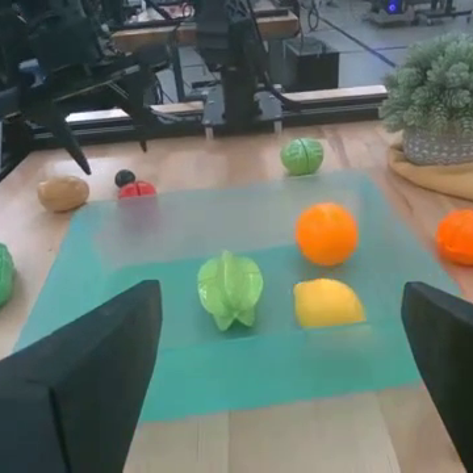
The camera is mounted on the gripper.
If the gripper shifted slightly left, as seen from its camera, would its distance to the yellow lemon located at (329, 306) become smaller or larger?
larger
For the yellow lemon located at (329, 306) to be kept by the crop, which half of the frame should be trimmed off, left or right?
left
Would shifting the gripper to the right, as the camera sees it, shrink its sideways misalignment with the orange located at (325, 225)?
yes
